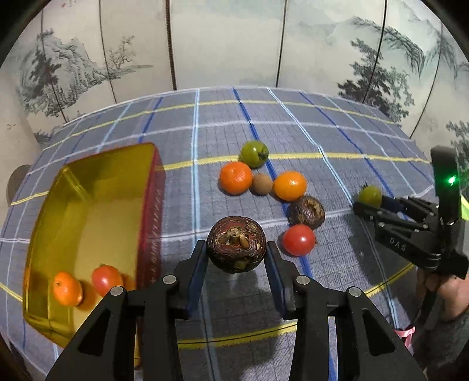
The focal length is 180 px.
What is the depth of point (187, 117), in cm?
33.7
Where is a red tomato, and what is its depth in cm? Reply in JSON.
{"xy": [298, 241], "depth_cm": 15.1}
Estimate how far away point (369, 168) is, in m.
0.259
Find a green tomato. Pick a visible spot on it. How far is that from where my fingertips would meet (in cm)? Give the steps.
Where the fingertips would meet: at (234, 245), depth ≈ 13.1 cm
Green tomato: at (254, 152), depth ≈ 22.1 cm
Forward = object depth - fingertip depth = 22.1 - 13.1 = 9.0 cm
Right of the fingertips ≈ 2.5 cm
Down from the fingertips ≈ -9.2 cm
Straight-line distance = √(forward² + right² + down²) = √(9.0² + 2.5² + (-9.2)²) = 13.1 cm
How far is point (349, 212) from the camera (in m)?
0.202
